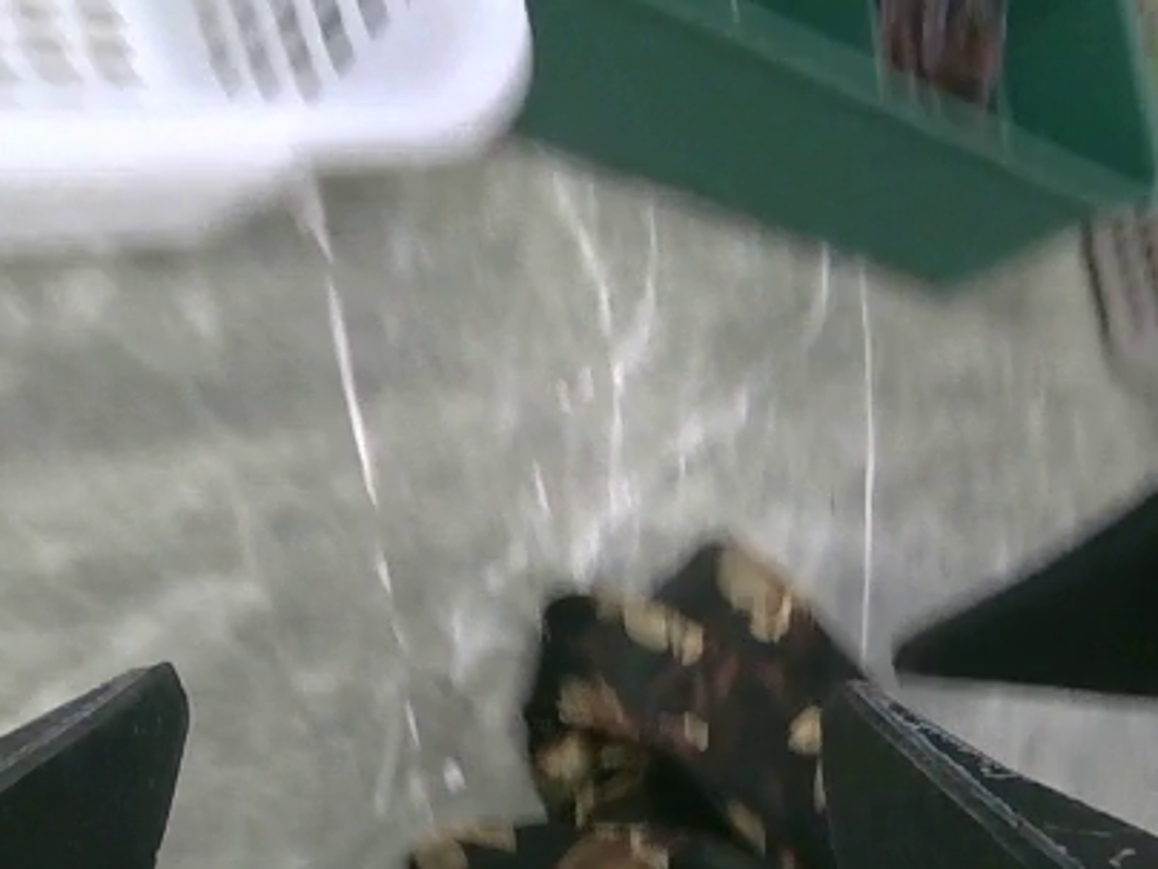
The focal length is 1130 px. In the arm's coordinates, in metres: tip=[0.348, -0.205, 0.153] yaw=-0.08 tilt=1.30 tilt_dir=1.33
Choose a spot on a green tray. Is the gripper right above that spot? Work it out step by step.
Green tray: at (703, 15)
Where the gripper would land: (224, 830)
Error right in the picture ≈ 0.075 m
Error up in the picture ≈ 0.206 m
Picture right, in the arm's axes = (cos(yaw), sin(yaw)) = (cos(-0.08), sin(-0.08)) = (0.997, -0.080)
Picture up, in the arm's axes = (-sin(yaw), cos(yaw)) = (0.080, 0.997)
Move = error right × picture right + error up × picture up = 0.075 × (0.997, -0.080) + 0.206 × (0.080, 0.997) = (0.091, 0.199) m
Target = tip + move = (0.348, -0.205) + (0.091, 0.199) = (0.439, -0.006) m
Distance to move = √(0.091² + 0.199²) = 0.219 m
Lined up (within 0.02 m)? 0.219 ≥ 0.02, so no
